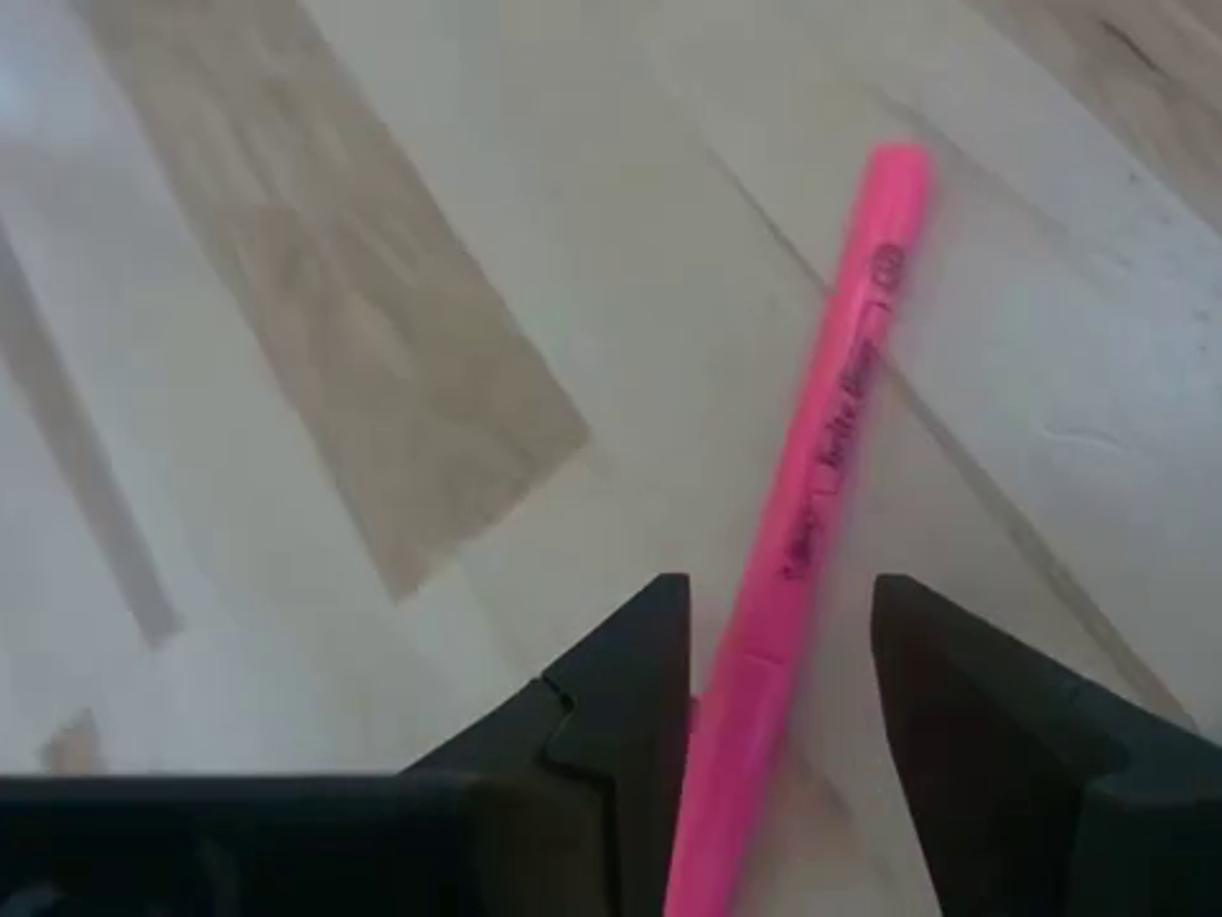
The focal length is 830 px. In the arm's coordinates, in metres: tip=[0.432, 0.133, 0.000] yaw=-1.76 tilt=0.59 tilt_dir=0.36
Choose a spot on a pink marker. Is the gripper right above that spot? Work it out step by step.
Pink marker: at (821, 457)
Where the gripper would land: (799, 605)
Offset right in the image ≈ 0.003 m
Offset up in the image ≈ 0.021 m
Image right, in the arm's axes = (cos(yaw), sin(yaw)) = (cos(-1.76), sin(-1.76)) = (-0.188, -0.982)
Image up, in the arm's axes = (-sin(yaw), cos(yaw)) = (0.982, -0.188)
Move = offset right * image right + offset up * image up = 0.003 * (-0.188, -0.982) + 0.021 * (0.982, -0.188) = (0.020, -0.007) m
New position = tip + move = (0.432, 0.133) + (0.020, -0.007) = (0.452, 0.126) m
Distance to move = sqrt(0.020^2 + (-0.007)^2) = 0.021 m
Lined up (within 0.02 m)? 0.021 >= 0.02, so no
